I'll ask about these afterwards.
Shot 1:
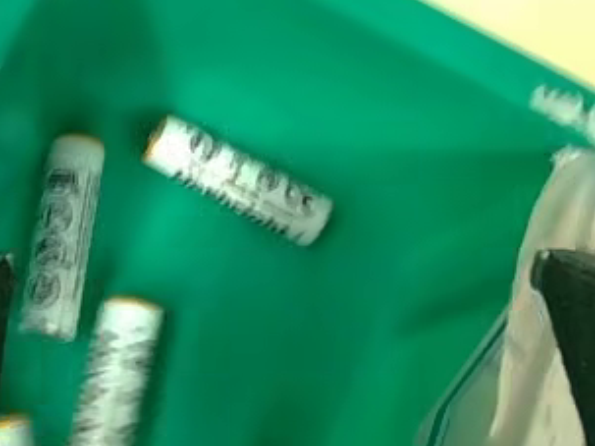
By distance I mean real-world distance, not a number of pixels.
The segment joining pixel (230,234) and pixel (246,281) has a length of 1.3 cm.
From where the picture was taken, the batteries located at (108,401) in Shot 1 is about 17.7 cm away.
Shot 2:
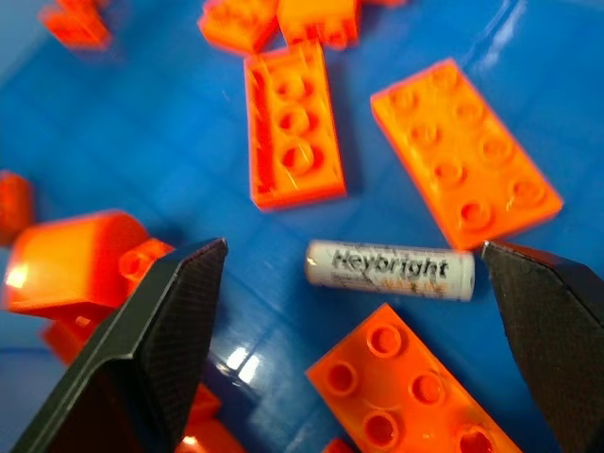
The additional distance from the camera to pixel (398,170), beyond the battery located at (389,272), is 2.0 cm.
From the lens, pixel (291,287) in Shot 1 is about 20.7 cm away.
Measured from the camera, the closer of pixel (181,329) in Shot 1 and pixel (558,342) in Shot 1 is pixel (558,342) in Shot 1.
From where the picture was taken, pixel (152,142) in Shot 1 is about 19.6 cm away.
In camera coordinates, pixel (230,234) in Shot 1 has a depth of 20.5 cm.
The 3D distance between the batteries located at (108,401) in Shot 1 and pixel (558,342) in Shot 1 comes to 10.9 cm.
